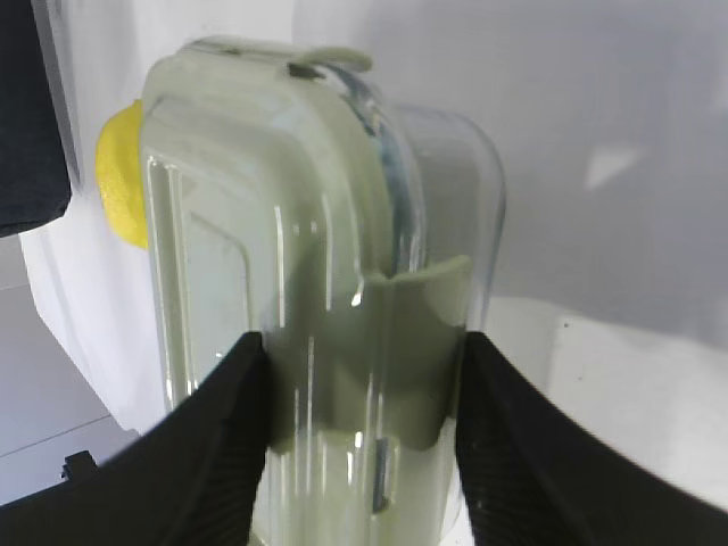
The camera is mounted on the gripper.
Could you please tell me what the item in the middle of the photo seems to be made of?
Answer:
It seems to be made of plastic.
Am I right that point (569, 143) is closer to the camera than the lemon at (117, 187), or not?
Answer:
Yes.
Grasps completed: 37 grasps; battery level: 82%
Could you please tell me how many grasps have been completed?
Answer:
37 grasps have been completed.
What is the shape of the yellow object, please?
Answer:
Rounded, though partly hidden
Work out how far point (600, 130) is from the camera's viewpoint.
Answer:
Maybe 118 millimetres.
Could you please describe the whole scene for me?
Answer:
A pale green and clear container stands out in the middle of the view, with the two dark tips of the gripper in front of it. A yellow object is partly hidden behind it on a whitish surface. Something black can be seen at the upper left edge.
